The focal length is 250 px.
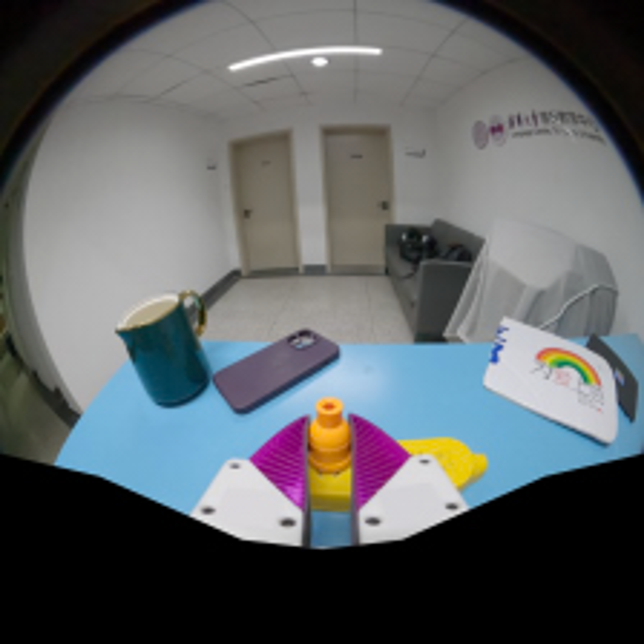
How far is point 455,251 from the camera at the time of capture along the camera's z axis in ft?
5.979

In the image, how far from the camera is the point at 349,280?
310.8cm

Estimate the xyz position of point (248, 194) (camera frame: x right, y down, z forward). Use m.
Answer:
(-1.055, -1.818, 3.162)

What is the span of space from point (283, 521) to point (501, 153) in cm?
237.7

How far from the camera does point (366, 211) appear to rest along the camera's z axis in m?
3.140

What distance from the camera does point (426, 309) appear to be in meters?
1.571

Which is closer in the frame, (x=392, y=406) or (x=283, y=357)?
(x=392, y=406)

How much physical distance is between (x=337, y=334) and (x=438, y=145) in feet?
9.356

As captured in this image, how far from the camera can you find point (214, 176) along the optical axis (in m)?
2.764

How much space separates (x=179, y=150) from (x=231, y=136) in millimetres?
1124

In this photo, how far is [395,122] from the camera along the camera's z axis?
244.0cm

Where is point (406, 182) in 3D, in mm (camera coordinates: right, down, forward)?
(1112, -1831, 2825)

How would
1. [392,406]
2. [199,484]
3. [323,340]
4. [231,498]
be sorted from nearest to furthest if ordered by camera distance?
[231,498], [199,484], [392,406], [323,340]

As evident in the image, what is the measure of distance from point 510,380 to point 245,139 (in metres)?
3.807

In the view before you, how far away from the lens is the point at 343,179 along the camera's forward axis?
2.972m

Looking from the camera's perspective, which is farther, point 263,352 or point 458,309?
point 458,309

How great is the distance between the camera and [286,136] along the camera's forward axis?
2743 millimetres

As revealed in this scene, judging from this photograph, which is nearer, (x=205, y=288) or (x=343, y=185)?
(x=205, y=288)

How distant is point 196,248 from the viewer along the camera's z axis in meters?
2.580

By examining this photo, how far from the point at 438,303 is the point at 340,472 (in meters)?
1.591

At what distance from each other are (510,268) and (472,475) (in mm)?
801

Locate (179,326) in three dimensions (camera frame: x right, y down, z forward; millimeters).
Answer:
(-161, 6, 252)

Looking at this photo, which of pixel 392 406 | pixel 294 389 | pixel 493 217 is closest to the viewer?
pixel 392 406
